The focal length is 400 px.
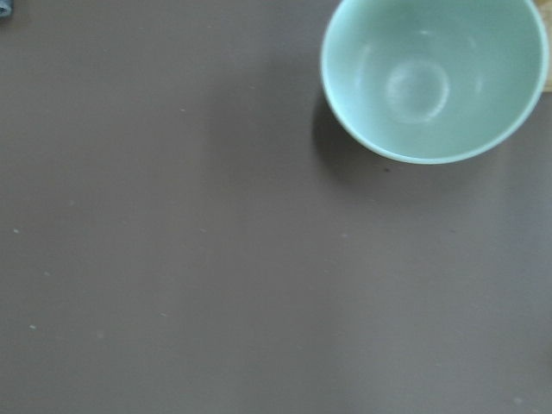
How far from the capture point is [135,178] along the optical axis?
0.324 meters

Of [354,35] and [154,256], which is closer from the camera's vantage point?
[354,35]

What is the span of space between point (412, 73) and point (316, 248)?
149 millimetres

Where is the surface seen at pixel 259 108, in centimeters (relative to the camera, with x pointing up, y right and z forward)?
(7.7, -1.4, 31.5)

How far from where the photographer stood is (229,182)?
314 mm

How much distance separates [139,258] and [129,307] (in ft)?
0.130

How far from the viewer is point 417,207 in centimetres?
29.4

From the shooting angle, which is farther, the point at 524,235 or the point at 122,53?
the point at 122,53

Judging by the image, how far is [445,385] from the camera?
284 mm

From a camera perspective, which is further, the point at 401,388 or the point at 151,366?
the point at 151,366

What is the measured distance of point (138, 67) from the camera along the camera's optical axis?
0.330m

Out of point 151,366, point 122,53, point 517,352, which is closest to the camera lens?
point 517,352

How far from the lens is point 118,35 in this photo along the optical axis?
0.334 metres

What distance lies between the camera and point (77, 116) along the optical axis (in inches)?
13.16

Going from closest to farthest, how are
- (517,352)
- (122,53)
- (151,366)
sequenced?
(517,352)
(151,366)
(122,53)

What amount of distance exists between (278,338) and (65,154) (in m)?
0.231

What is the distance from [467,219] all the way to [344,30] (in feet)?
0.524

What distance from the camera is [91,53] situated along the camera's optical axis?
33.6 centimetres

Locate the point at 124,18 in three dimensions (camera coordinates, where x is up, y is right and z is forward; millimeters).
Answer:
(157, -128, 335)

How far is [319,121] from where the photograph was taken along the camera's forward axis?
0.308 m

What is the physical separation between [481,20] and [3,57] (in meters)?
0.388

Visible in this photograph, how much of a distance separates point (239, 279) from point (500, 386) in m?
0.201

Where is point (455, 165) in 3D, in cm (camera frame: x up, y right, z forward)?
(3.0, 13.1, 29.2)
